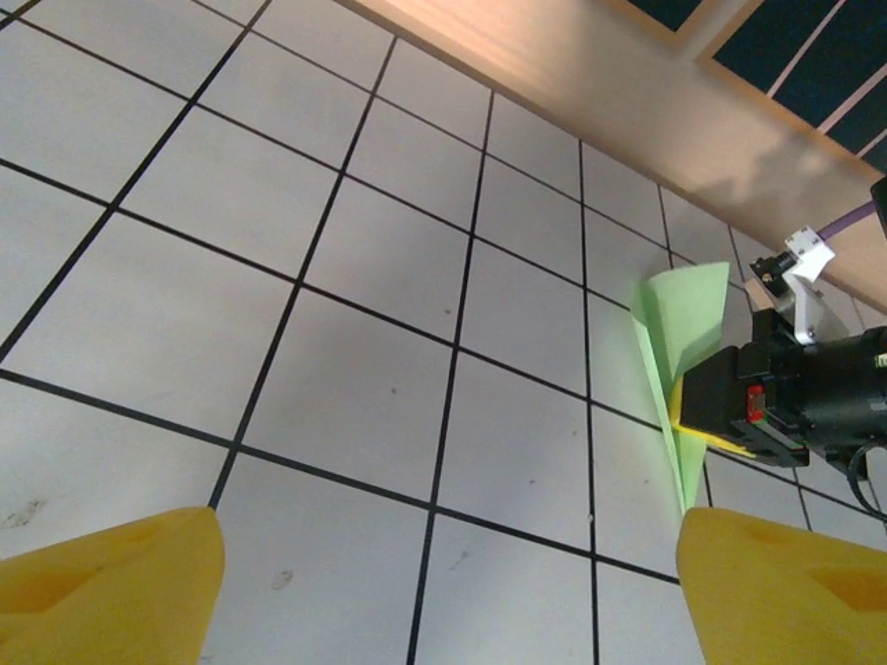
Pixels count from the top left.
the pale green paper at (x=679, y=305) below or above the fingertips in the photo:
above
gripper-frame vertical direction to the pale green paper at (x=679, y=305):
down
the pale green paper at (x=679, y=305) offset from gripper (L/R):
0.17 metres right
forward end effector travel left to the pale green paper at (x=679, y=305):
0.31 metres
